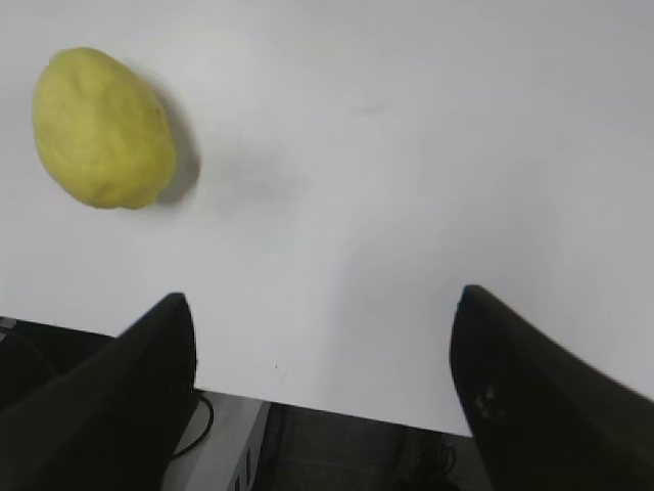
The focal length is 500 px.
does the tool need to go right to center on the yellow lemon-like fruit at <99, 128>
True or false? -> false
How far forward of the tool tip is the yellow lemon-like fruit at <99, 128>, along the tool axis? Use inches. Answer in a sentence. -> Depth-wise, along the approach, the yellow lemon-like fruit at <99, 128> lies in front of the fingers by 4.4in.
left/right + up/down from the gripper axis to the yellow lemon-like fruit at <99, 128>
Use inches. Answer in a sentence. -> The in-plane displacement from the gripper axis to the yellow lemon-like fruit at <99, 128> amounts to 3.6in to the left and 0.9in up.
